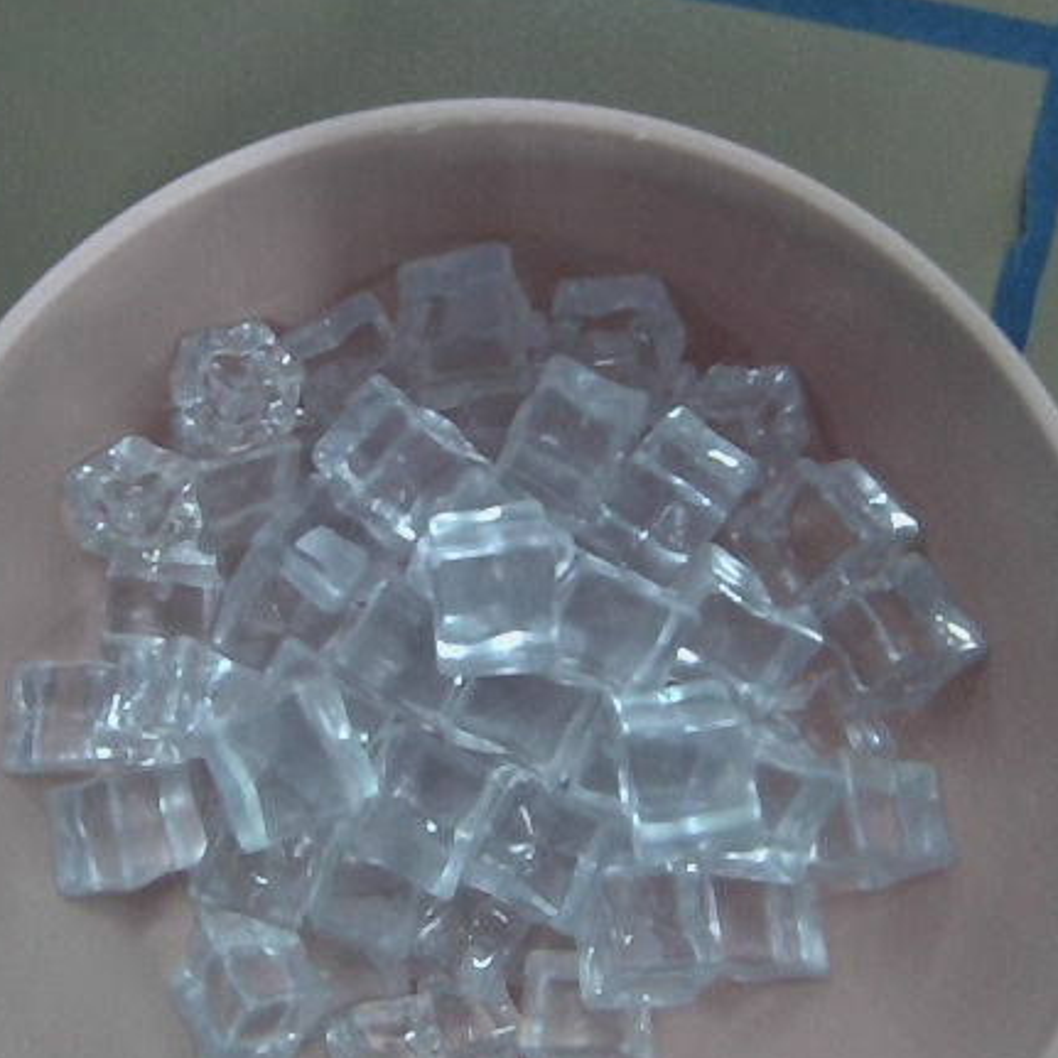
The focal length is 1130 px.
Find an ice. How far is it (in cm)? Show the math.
Position in the image: (575, 1044)
Edges: (524, 1017), (649, 1017)
Apparent size = 649 - 524 = 125 px
Physical size: about 2.5 cm
Distance from the camera = focal length * physical size / apparent size = 1130 * 2.5 / 125 = 22.6 cm
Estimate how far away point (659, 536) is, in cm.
21.0
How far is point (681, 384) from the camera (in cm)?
21.7
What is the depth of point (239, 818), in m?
0.210
